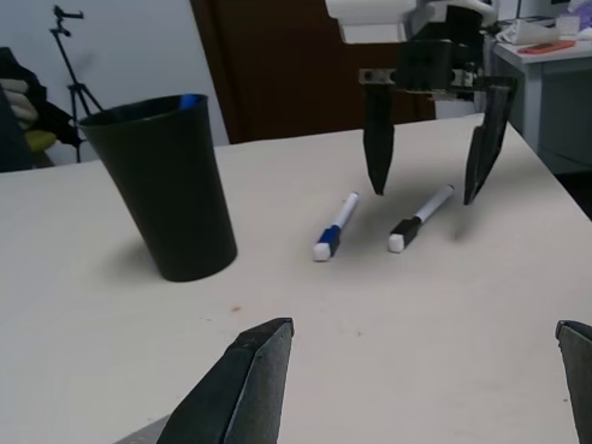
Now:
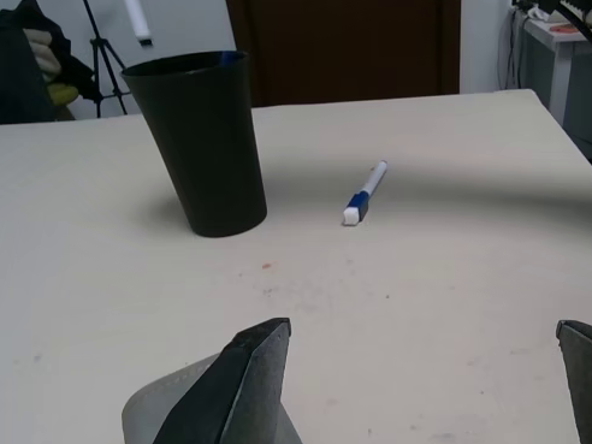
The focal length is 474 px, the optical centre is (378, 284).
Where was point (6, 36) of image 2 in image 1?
out of view
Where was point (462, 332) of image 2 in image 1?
[436, 368]
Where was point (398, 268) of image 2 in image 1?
[371, 304]
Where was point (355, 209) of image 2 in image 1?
[326, 245]
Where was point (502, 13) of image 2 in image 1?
hidden
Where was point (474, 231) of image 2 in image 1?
[447, 260]
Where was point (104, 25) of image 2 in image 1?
[81, 71]
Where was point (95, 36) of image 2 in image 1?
[72, 82]
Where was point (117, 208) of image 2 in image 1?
[85, 256]
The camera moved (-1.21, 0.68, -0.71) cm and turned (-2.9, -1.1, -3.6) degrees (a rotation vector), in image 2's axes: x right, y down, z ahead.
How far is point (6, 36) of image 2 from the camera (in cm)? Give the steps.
Same point in image 1: out of view, so can't triangulate
Depth by eye ≈ 129.7 cm
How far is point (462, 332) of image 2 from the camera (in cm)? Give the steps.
Same point in image 1: (436, 368)
Lens distortion: small
With the camera's turn undone = (436, 368) rotated by (2.9, 1.1, 3.6) degrees = (440, 347)
Disparity in x = 440 - 462 = -22 px
Pixels from centre = 440 - 378 = 62 px
Depth = (focal length · move right - pixels from centre · move ahead) / disparity = (474 · (-1.21) - 62 · (-0.71)) / (-22) = (-573.54 - (-44.02)) / (-22) = -529.52 / (-22) = 24.1 cm
